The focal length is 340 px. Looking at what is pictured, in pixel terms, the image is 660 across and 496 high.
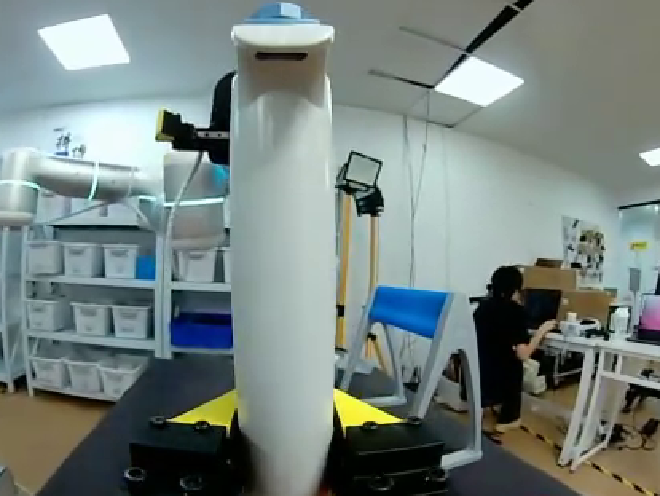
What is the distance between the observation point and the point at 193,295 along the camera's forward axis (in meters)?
2.523

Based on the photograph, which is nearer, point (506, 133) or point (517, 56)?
point (517, 56)

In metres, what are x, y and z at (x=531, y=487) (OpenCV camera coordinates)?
(0.295, 0.316, 0.314)

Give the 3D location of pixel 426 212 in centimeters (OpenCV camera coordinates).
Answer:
(91.9, -33.8, 310.5)

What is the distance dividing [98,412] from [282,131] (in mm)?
2542

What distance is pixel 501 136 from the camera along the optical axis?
3332 millimetres

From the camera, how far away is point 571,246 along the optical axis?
3.691 meters

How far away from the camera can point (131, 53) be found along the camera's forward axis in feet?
6.186

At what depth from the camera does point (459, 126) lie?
327.0 cm

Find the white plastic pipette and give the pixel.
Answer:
[282, 217]

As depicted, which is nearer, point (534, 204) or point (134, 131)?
point (134, 131)

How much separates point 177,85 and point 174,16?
0.915 meters

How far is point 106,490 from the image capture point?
26.8 cm

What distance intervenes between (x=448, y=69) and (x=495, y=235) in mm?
1824

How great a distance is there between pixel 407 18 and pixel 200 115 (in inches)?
74.65

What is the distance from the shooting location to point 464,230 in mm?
3214

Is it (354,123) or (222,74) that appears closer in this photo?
(222,74)

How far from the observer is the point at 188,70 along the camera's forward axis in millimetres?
2267
